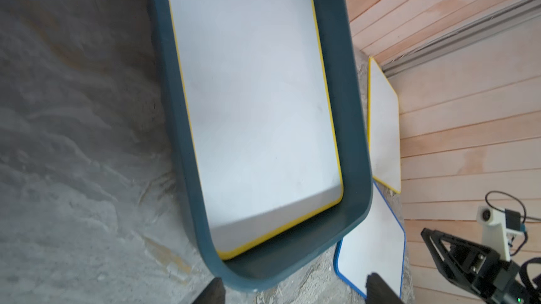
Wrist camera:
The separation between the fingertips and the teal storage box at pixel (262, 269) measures 3 in.
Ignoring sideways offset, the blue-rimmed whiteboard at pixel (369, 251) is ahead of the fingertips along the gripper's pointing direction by 9 in.
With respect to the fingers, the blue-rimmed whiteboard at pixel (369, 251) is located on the right.
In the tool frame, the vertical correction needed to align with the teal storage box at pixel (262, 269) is 2 in down.
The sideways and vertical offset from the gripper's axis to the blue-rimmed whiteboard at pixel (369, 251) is 6 in to the right and 10 in down.
